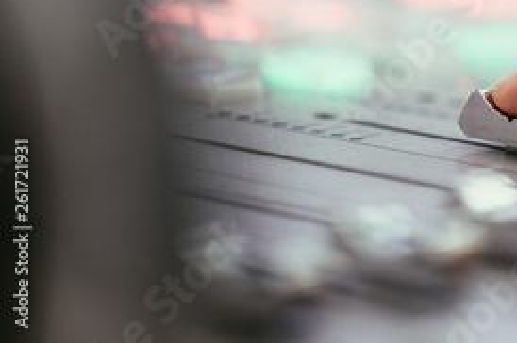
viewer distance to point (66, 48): 25.6 centimetres
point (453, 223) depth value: 24.4 centimetres
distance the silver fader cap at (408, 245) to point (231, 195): 3.3 centimetres
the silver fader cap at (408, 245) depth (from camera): 23.5 centimetres
